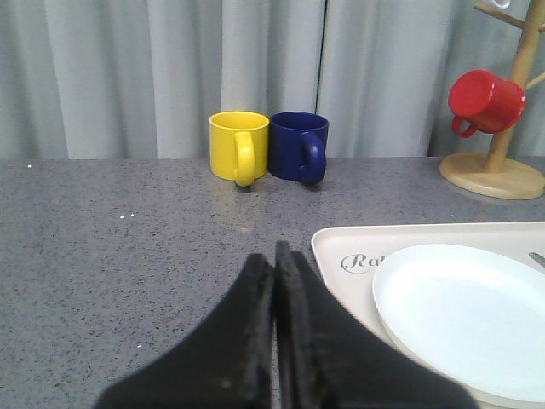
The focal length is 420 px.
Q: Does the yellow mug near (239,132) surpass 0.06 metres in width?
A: yes
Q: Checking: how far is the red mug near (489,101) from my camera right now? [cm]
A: ~53.1 centimetres
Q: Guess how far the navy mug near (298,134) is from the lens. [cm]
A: ~58.0 centimetres
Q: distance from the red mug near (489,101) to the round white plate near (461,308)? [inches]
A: ~11.1 inches
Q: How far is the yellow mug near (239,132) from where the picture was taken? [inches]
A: ~22.6 inches
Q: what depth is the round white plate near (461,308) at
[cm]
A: ~38.4 centimetres
